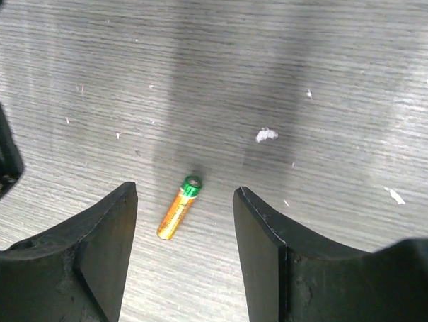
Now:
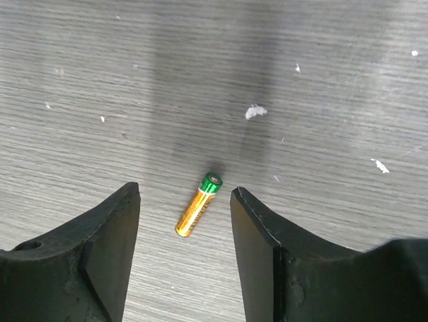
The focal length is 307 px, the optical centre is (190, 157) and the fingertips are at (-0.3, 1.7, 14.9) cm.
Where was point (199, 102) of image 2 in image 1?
[210, 123]
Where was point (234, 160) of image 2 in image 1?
[243, 182]
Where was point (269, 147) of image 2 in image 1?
[279, 170]
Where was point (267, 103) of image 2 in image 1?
[278, 126]
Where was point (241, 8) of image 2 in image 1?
[255, 35]
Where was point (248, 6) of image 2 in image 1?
[262, 32]
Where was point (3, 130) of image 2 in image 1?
[26, 142]
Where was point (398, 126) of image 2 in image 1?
[414, 156]
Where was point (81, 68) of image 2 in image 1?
[100, 87]
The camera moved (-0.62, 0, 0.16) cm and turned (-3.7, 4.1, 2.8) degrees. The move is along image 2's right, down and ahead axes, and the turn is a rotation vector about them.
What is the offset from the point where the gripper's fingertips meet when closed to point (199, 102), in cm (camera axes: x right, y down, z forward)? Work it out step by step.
Same point in image 1: (210, 123)
Lens distortion: small
Without the rotation = (210, 123) rotated by (3.7, -4.1, -2.8) degrees = (186, 102)
Shift in x = 186 - 199 = -13 px
Pixels from centre = 186 - 190 = -4 px
Depth = (focal length * move right - pixels from centre * move ahead) / shift = (307 * (-0.62) - (-4) * 0.16) / (-13) = (-190.34 - (-0.64)) / (-13) = -189.7 / (-13) = 14.6 cm
Right of the camera = (x - centre x) * depth / focal length = (199 - 190) * 14.6 / 307 = 0.4 cm
Down from the camera = (y - centre y) * depth / focal length = (102 - 157) * 14.6 / 307 = -2.6 cm
From the fingertips = (right, down, depth) - fingertips = (0.4, -2.6, 14.6) - (-0.3, 1.7, 14.9) = (0.7, -4.3, -0.3) cm
Between the fingers? no
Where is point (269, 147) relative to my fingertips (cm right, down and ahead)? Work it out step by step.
Same point in image 1: (279, 170)
Lens distortion: small
Without the rotation = (279, 170) rotated by (3.7, -4.1, -2.8) degrees = (256, 146)
Shift in x = 256 - 269 = -13 px
Pixels from centre = 256 - 190 = 66 px
Depth = (focal length * move right - pixels from centre * move ahead) / shift = (307 * (-0.62) - 66 * 0.16) / (-13) = (-190.34 - 10.56) / (-13) = -200.9 / (-13) = 15.5 cm
Right of the camera = (x - centre x) * depth / focal length = (269 - 190) * 15.5 / 307 = 4.0 cm
Down from the camera = (y - centre y) * depth / focal length = (147 - 157) * 15.5 / 307 = -0.5 cm
From the fingertips = (right, down, depth) - fingertips = (4.0, -0.5, 15.5) - (-0.3, 1.7, 14.9) = (4.3, -2.2, 0.6) cm
Between the fingers? no
